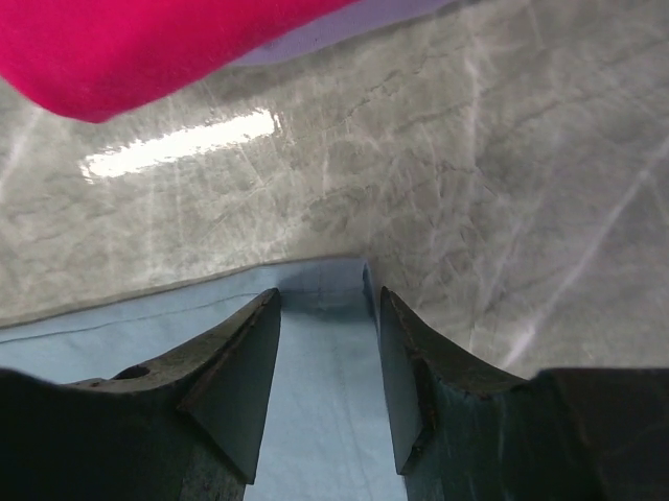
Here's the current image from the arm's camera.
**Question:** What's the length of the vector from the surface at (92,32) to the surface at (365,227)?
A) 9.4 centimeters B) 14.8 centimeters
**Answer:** A

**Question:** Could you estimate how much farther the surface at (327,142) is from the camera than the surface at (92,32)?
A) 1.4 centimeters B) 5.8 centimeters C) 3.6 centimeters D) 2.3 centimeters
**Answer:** B

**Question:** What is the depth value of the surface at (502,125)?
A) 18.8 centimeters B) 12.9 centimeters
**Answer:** B

